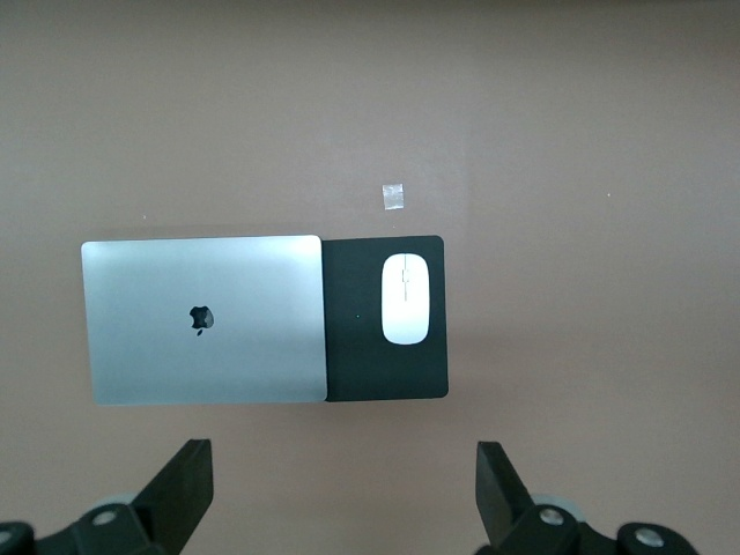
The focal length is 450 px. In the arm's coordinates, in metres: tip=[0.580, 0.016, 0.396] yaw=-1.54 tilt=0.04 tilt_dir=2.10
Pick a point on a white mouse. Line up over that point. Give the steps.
White mouse: at (405, 301)
Going straight down, the gripper lands at: (377, 297)
Gap right in the image ≈ 0.035 m
Gap up in the image ≈ -0.005 m
Image right, in the arm's axes = (cos(yaw), sin(yaw)) = (cos(-1.54), sin(-1.54)) = (0.031, -1.000)
Image up, in the arm's axes = (-sin(yaw), cos(yaw)) = (1.000, 0.031)
Move = gap right × image right + gap up × image up = 0.035 × (0.031, -1.000) + (-0.005) × (1.000, 0.031) = (-0.004, -0.035) m
Goal = tip + move = (0.580, 0.016) + (-0.004, -0.035) = (0.576, -0.019) m
Length of the move = √((-0.004)² + (-0.035)²) = 0.035 m
Lined up to begin with (within 0.02 m)? 0.035 ≥ 0.02, so no
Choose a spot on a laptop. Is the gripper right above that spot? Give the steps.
Laptop: at (199, 320)
Going straight down, the gripper lands at: (377, 297)
Gap right in the image ≈ -0.222 m
Gap up in the image ≈ -0.024 m
Image right, in the arm's axes = (cos(yaw), sin(yaw)) = (cos(-1.54), sin(-1.54)) = (0.031, -1.000)
Image up, in the arm's axes = (-sin(yaw), cos(yaw)) = (1.000, 0.031)
Move = gap right × image right + gap up × image up = -0.222 × (0.031, -1.000) + (-0.024) × (1.000, 0.031) = (-0.031, 0.221) m
Goal = tip + move = (0.580, 0.016) + (-0.031, 0.221) = (0.549, 0.237) m
Length of the move = √((-0.031)² + 0.221²) = 0.223 m
Lined up (within 0.02 m)? 0.223 ≥ 0.02, so no
